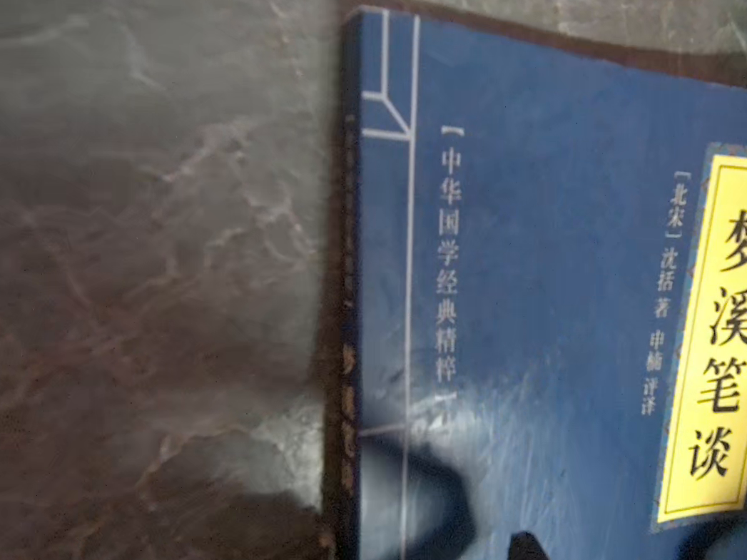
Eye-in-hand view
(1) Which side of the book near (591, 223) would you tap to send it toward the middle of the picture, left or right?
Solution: Right.
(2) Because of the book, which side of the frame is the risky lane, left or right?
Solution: Right.
